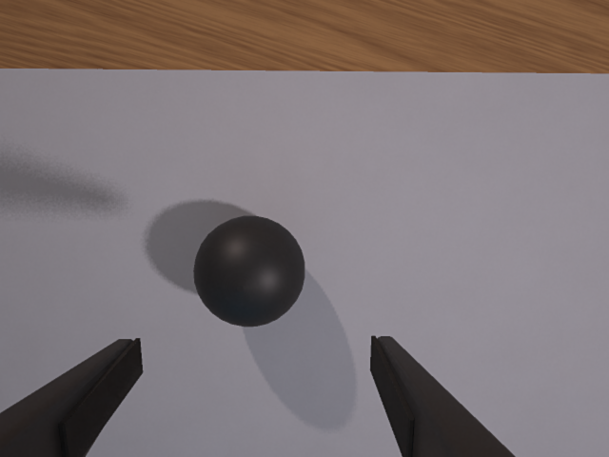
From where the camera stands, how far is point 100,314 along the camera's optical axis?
26.3cm

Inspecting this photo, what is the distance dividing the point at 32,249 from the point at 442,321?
295 mm

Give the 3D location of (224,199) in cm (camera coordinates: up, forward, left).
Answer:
(2.0, 24.7, 5.5)

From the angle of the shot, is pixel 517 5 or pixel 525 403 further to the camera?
pixel 525 403

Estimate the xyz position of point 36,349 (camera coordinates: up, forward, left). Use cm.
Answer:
(-9.0, 26.8, 19.9)

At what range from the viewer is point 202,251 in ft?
0.659

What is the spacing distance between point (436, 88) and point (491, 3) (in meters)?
0.059

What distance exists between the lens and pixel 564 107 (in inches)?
9.15

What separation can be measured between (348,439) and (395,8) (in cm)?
30.4

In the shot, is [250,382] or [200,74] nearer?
[200,74]

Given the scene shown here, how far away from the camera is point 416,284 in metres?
0.254

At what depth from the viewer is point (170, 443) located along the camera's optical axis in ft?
0.917

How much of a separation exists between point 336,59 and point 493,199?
13.9 cm

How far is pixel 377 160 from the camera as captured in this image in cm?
24.0

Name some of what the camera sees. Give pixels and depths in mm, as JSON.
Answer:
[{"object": "ball", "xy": [249, 270], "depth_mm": 187}]

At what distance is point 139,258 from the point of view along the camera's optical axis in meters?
0.255

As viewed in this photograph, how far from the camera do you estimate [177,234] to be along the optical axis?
251 mm

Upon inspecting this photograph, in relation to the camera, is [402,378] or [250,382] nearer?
[402,378]
